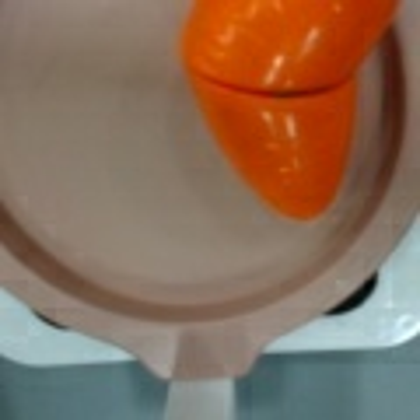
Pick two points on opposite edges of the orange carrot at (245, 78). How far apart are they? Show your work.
True span ~ 3.7 cm
Opposite edges: (182, 59), (356, 113)
Span in pixels = sqrt((356 - 182)**2 + (113 - 59)**2) = 182 px
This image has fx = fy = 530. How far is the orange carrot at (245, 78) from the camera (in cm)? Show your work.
Distance = focal length * true span / span in pixels = 530 * 3.7 / 182 = 10.8 cm
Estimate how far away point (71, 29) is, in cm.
12.9
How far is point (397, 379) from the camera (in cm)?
22.5
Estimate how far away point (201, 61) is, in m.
0.103
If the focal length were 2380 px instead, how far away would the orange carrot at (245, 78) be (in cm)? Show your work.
Distance = focal length * true span / span in pixels = 2380 * 3.7 / 182 = 48.4 cm
